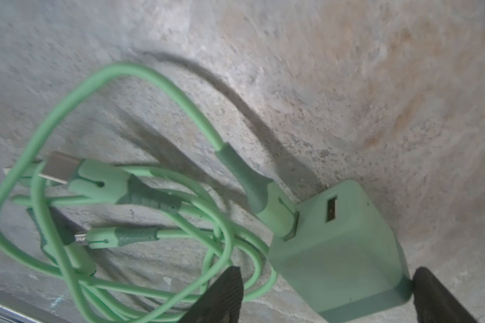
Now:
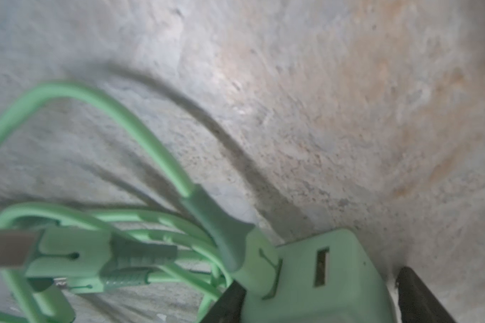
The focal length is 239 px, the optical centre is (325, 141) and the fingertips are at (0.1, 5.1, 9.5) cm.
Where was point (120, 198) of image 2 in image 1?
[136, 155]
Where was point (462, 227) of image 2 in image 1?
[427, 175]
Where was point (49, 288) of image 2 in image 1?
[72, 243]
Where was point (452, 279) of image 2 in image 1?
[424, 229]
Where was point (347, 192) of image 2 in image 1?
[327, 143]
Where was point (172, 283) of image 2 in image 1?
[178, 241]
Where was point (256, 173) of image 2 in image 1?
[250, 127]
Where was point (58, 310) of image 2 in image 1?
[82, 263]
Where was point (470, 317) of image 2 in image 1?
[445, 271]
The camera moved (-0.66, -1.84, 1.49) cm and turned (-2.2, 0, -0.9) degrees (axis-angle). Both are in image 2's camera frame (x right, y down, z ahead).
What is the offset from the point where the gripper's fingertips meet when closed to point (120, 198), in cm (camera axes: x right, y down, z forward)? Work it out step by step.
In image 1: (136, 155)
Lens distortion: small
Corrected for the turn = (136, 155) rotated by (2.2, 0, 0.9) degrees = (136, 143)
Parallax in y = 143 − 198 = -55 px
Pixels from centre = 143 − 141 = 2 px
Depth = (focal length × move down − pixels from centre × move ahead) / parallax = (239 × (-1.84) − 2 × 1.49) / (-55) = (-439.76 − 2.98) / (-55) = -442.74 / (-55) = 8.0 cm
Right of the camera = (x − centre x) × depth / focal length = (120 − 325) × 8.0 / 239 = -6.9 cm
Down from the camera = (y − centre y) × depth / focal length = (198 − 141) × 8.0 / 239 = 1.9 cm
From the fingertips = (right, down, depth) − fingertips = (-6.9, 1.9, 8.0) − (0.1, 5.1, 9.5) = (-7.0, -3.2, -1.5) cm
Between the fingers? no
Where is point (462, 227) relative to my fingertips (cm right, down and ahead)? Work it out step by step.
In image 1: (427, 175)
Lens distortion: small
Corrected for the turn = (427, 175) rotated by (2.2, 0, 0.9) degrees = (426, 167)
Parallax in y = 167 − 227 = -60 px
Pixels from centre = 167 − 141 = 26 px
Depth = (focal length × move down − pixels from centre × move ahead) / parallax = (239 × (-1.84) − 26 × 1.49) / (-60) = (-439.76 − 38.74) / (-60) = -478.5 / (-60) = 8.0 cm
Right of the camera ≈ 4.6 cm
Down from the camera ≈ 2.7 cm
From the fingertips = (right, down, depth) − fingertips = (4.6, 2.7, 8.0) − (0.1, 5.1, 9.5) = (4.5, -2.4, -1.5) cm
Between the fingers? no
